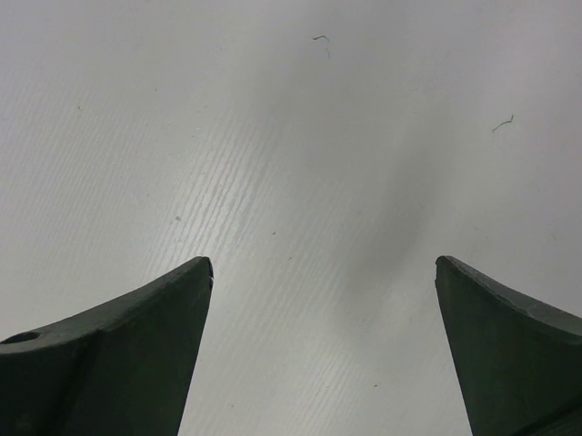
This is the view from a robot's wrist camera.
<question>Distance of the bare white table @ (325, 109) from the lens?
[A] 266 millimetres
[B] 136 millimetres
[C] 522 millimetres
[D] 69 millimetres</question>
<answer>[A] 266 millimetres</answer>
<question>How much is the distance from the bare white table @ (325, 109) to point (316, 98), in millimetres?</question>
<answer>10 millimetres</answer>
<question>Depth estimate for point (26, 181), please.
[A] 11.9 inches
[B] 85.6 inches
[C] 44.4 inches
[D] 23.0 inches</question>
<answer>[A] 11.9 inches</answer>
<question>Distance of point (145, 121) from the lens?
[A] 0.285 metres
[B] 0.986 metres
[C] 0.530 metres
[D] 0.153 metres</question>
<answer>[A] 0.285 metres</answer>
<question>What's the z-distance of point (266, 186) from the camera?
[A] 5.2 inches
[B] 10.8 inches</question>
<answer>[B] 10.8 inches</answer>
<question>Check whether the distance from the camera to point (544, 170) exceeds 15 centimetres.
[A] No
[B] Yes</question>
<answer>[B] Yes</answer>
